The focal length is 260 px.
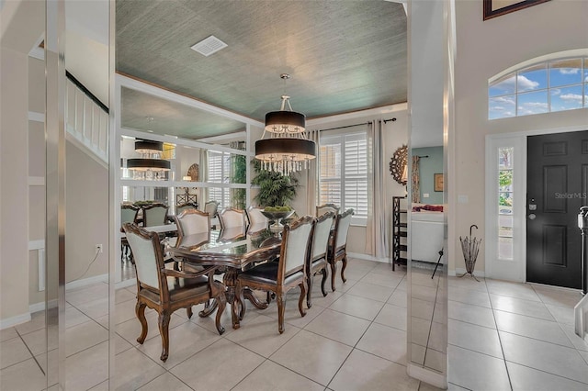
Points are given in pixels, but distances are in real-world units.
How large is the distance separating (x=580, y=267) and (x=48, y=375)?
200 inches

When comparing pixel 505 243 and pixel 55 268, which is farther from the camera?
pixel 505 243

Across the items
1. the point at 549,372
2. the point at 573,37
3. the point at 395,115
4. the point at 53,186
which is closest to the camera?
the point at 53,186

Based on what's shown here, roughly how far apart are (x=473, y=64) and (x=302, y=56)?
2710 mm

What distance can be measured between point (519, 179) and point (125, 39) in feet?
16.7

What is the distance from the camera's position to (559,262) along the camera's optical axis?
3309 mm

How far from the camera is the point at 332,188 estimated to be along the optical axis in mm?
5359

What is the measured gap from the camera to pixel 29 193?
78.9 inches

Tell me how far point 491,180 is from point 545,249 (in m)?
1.09

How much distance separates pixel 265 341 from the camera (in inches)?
86.0

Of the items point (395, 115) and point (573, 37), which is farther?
point (395, 115)

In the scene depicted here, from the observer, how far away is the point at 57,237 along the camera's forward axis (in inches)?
46.3

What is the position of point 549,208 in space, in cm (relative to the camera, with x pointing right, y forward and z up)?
(333, 337, -17)

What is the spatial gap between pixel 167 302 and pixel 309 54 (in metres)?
2.84

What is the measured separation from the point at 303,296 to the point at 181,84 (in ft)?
11.0

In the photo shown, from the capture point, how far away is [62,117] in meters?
1.18

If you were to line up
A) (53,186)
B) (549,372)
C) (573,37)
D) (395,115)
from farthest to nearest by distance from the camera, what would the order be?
(395,115) > (573,37) > (549,372) > (53,186)

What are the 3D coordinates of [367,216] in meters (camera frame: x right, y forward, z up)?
(1.40, 4.88, -0.39)

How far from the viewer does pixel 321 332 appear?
2.34m

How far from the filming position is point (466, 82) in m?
3.88

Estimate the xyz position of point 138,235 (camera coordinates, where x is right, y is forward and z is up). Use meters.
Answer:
(-1.19, 1.98, -0.31)

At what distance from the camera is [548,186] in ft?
11.1

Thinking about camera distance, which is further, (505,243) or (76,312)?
(505,243)
